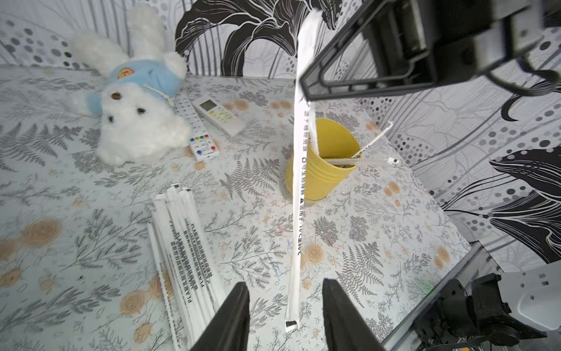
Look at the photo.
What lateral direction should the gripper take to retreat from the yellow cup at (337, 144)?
left
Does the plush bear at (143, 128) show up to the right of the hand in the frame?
No
